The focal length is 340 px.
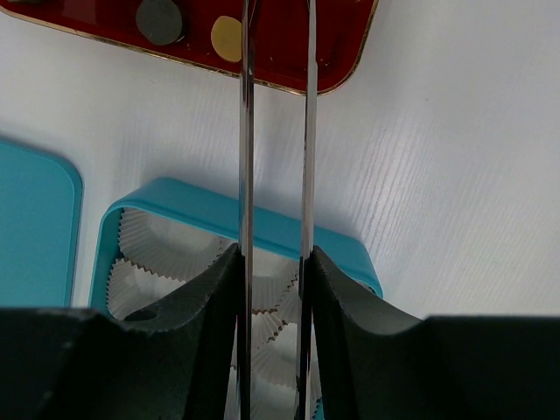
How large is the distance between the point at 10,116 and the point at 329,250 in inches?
9.87

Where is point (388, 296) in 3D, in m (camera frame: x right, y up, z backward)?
(0.086, -0.069, -0.274)

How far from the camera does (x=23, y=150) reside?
25.3 centimetres

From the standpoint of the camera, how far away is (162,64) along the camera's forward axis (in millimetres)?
230

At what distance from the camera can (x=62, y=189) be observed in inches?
10.39

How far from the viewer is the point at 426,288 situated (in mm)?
269

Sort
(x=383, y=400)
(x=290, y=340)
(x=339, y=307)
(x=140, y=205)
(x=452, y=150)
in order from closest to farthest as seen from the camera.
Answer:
(x=383, y=400)
(x=339, y=307)
(x=140, y=205)
(x=452, y=150)
(x=290, y=340)

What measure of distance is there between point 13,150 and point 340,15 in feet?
0.836

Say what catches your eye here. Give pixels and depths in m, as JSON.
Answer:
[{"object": "teal box", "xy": [193, 197], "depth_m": 0.234}]

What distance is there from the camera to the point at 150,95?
9.33 inches

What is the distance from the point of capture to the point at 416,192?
24.5 cm

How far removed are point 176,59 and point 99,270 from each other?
146 mm

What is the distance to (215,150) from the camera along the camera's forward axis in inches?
9.69

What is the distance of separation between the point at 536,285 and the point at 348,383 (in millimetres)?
273

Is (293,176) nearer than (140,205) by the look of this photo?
No

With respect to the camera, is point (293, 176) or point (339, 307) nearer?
point (339, 307)

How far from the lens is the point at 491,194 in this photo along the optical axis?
24.2 cm

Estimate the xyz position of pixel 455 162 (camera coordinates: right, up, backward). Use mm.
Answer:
(121, 33, -236)
